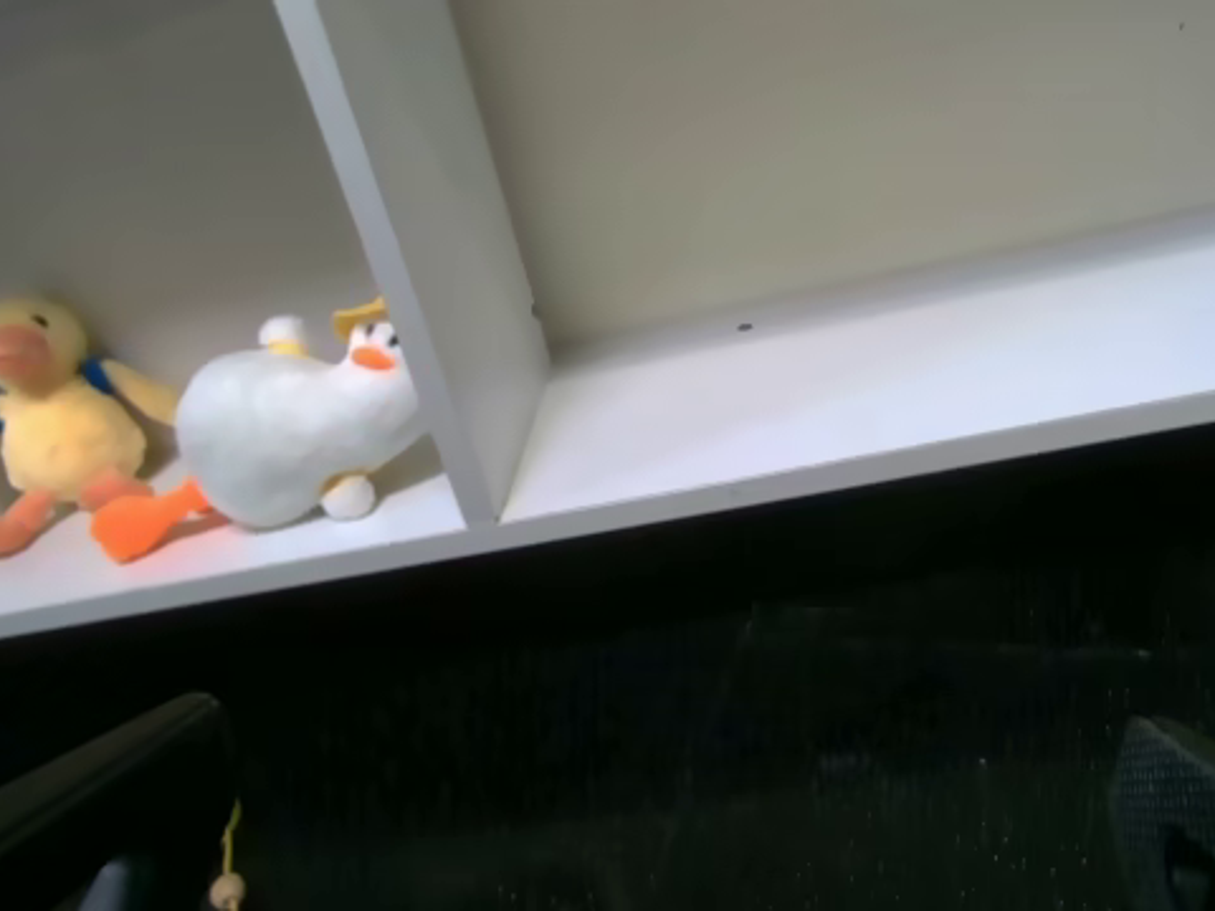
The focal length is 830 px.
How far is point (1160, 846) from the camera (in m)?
0.076
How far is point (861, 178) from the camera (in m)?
0.459
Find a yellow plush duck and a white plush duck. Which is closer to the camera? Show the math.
Yellow plush duck: at (67, 431), depth ≈ 42.1 cm
White plush duck: at (297, 421), depth ≈ 33.3 cm
Compare the depths: 33.3 < 42.1
Closer: white plush duck
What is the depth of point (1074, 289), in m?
0.401
